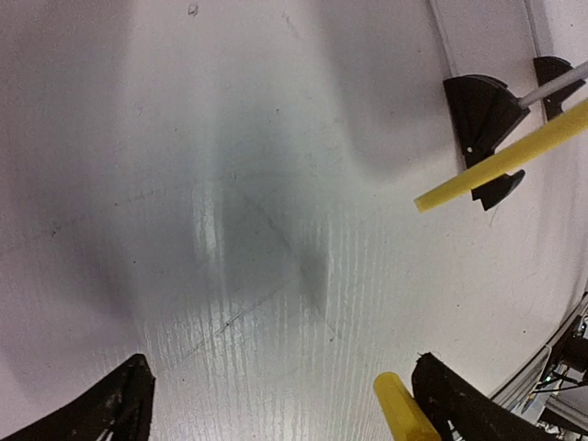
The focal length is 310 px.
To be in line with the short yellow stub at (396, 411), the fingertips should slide 3.3 cm to the right.
